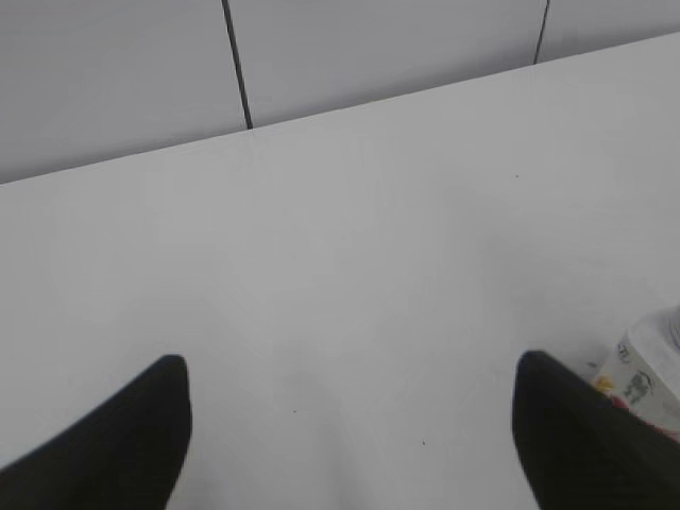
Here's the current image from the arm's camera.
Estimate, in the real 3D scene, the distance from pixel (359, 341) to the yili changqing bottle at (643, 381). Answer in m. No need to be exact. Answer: 0.17 meters.
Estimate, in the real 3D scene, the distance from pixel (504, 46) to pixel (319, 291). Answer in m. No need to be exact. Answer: 0.40 meters.
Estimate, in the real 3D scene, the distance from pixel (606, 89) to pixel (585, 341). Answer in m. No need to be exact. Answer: 0.37 meters.
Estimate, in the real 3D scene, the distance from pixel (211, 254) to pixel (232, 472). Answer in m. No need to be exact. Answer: 0.19 meters.
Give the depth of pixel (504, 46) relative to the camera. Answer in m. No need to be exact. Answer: 0.62 meters.
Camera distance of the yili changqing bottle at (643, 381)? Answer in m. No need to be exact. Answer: 0.27 meters.
